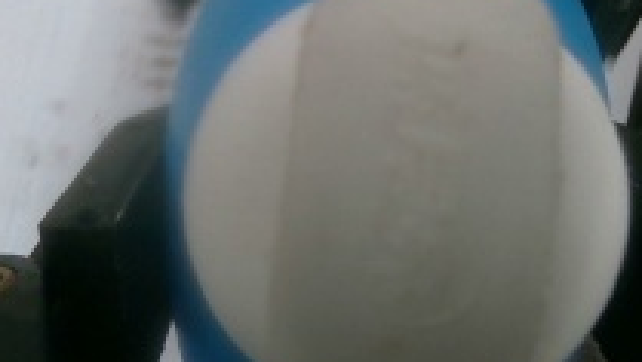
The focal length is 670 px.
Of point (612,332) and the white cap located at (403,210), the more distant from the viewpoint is point (612,332).
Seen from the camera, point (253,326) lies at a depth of 0.074 m.
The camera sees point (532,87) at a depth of 0.069 m.
